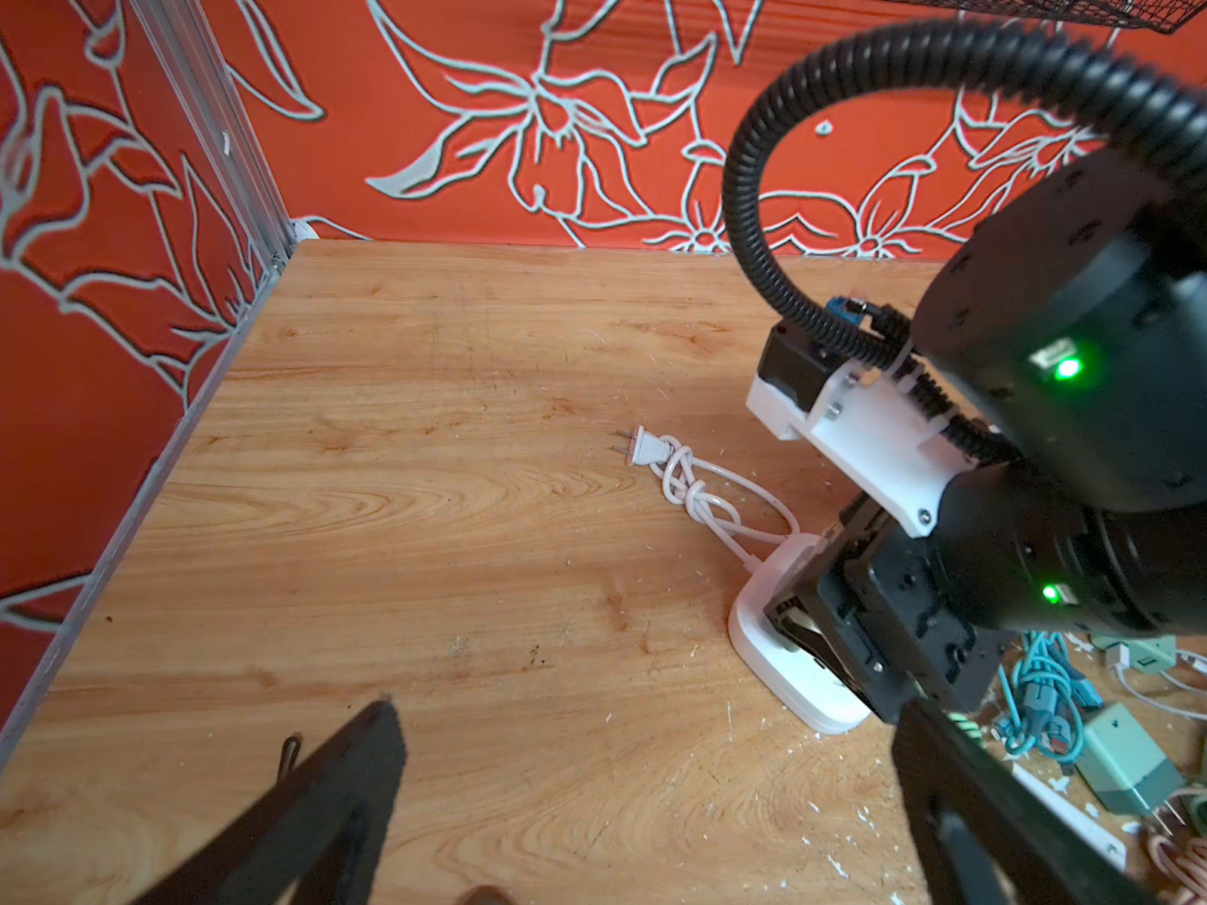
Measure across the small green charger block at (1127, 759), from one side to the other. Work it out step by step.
True span ≈ 4.6 cm
Edge pixels: (1091, 788), (1152, 739)
Span in pixels = sqrt((1152 - 1091)^2 + (788 - 739)^2) = 78 px
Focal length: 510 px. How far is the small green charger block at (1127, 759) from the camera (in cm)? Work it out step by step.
Distance = focal length * true span / span in pixels = 510 * 4.6 / 78 = 30.1 cm
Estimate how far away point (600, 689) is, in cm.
31.8
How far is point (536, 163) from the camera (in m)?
0.575
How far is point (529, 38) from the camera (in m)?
0.494
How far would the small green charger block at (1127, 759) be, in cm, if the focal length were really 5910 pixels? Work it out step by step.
Distance = focal length * true span / span in pixels = 5910 * 4.6 / 78 = 348.5 cm
